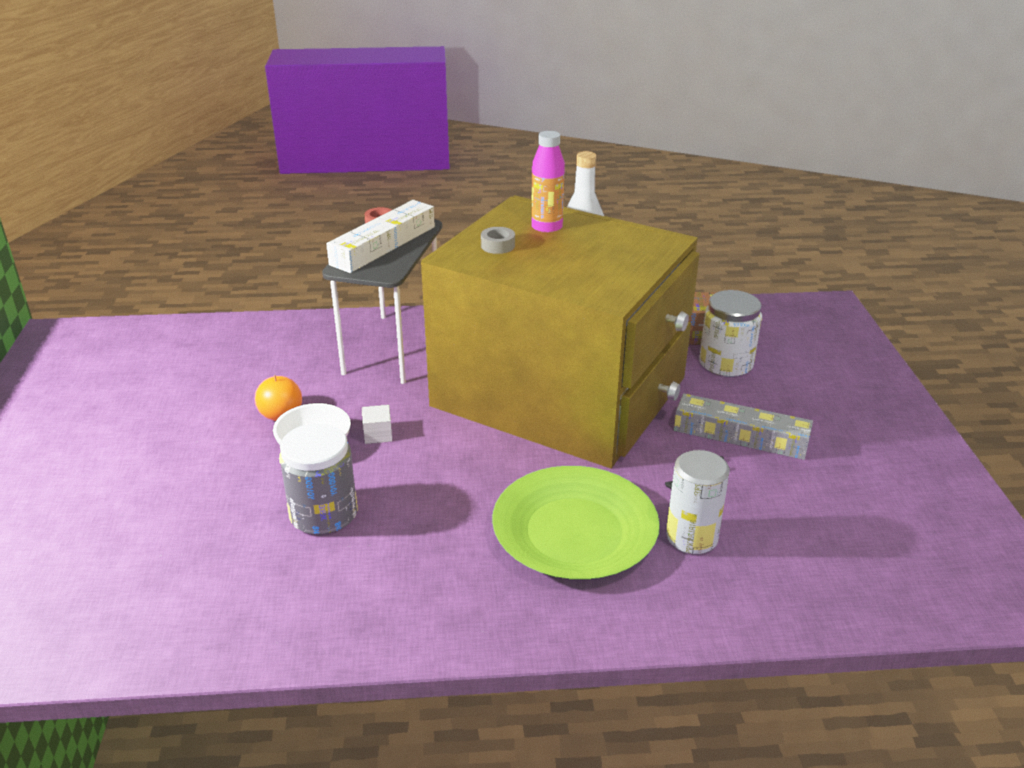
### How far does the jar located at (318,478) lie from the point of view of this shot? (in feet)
~4.0 feet

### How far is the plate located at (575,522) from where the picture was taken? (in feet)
~4.2 feet

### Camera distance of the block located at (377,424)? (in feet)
~4.6 feet

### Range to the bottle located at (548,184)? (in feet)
~4.6 feet

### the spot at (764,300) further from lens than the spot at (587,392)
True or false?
True

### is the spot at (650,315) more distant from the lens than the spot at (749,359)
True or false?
False

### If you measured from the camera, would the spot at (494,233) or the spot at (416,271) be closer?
The spot at (494,233)

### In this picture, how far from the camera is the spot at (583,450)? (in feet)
~4.5 feet

